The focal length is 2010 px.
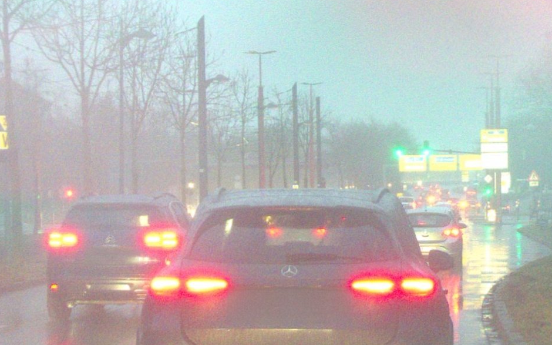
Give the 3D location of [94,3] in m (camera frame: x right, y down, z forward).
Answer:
(-4.20, -3.88, 46.89)

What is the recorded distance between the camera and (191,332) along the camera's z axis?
36.0ft

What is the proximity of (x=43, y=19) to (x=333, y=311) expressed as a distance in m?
30.7

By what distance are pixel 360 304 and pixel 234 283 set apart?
0.70 metres

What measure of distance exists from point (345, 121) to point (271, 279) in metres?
0.95

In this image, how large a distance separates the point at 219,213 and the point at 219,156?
0.31 meters

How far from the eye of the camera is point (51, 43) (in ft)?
154

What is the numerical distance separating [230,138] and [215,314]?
3.14 ft

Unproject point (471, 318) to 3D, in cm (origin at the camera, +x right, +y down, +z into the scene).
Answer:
(107, 79, 1095)

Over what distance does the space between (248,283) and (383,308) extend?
2.48 feet

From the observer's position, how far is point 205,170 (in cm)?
1103

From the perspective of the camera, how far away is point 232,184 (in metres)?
11.0

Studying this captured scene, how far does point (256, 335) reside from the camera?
10993mm

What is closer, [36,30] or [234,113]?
[234,113]

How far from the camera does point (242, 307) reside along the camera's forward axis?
36.1 ft

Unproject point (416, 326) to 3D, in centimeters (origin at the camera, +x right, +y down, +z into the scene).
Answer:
(76, 83, 1095)

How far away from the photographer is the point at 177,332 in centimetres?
1097

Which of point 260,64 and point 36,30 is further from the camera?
point 36,30

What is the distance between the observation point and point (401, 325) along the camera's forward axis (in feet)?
35.9

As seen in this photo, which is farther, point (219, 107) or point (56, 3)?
point (56, 3)

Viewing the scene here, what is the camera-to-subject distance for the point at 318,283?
1099 centimetres
